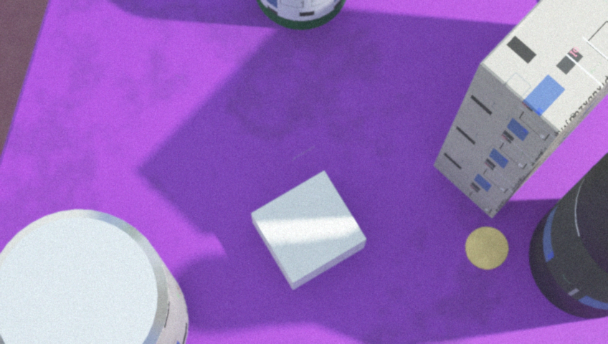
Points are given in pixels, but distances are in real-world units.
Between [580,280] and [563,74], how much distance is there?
0.12 metres

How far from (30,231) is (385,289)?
0.19 metres

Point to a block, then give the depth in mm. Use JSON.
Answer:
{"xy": [308, 230], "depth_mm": 635}

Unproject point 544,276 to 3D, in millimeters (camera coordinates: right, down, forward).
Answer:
(113, 49, 633)

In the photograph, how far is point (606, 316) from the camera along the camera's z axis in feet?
2.12

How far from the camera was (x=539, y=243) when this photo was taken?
2.067 feet

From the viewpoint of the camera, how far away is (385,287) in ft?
2.15

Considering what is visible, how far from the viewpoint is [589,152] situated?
26.39 inches

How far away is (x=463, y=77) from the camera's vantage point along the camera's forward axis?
2.225ft

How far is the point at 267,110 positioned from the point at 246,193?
4.4 centimetres

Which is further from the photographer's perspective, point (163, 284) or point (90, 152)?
point (90, 152)

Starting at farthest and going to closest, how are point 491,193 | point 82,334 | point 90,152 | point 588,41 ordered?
point 90,152 → point 491,193 → point 82,334 → point 588,41

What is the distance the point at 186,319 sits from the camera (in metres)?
0.63

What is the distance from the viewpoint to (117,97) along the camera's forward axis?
2.215 feet

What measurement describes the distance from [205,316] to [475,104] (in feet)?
0.62

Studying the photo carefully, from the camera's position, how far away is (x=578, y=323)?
0.65 m

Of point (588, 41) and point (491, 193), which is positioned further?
point (491, 193)

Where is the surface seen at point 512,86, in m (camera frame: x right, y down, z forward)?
(0.076, -0.031, 0.494)
